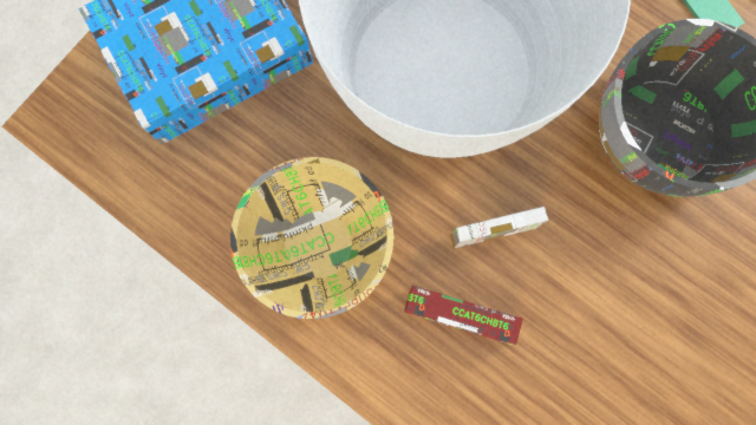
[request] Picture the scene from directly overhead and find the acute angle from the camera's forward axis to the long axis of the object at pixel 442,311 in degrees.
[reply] 72°
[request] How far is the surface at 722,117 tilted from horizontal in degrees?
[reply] 63°
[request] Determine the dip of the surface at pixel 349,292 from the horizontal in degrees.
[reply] 63°
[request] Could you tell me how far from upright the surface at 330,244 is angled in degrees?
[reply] 90°
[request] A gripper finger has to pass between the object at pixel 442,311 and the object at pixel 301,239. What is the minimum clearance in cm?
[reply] 3 cm
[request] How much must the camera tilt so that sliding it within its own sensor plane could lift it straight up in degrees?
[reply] 80°
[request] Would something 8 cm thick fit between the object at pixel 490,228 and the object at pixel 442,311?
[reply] no
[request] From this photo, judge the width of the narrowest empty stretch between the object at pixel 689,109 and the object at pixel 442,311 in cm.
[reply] 13 cm
